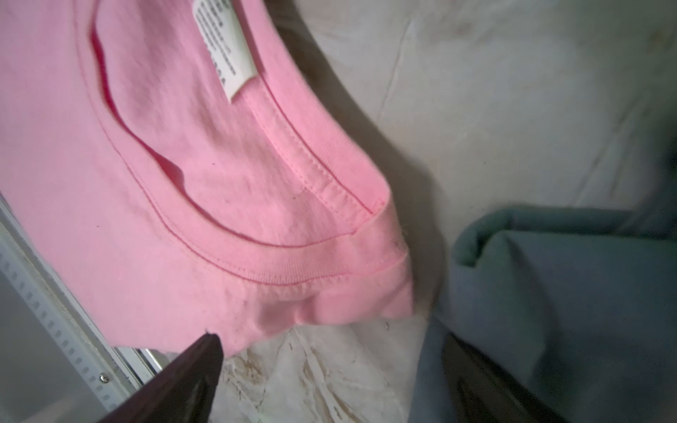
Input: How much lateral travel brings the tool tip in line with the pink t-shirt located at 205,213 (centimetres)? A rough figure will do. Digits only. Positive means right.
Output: -6
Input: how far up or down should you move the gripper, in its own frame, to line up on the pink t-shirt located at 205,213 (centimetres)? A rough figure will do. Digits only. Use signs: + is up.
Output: 4
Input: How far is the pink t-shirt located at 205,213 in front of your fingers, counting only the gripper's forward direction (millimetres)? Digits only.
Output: 30
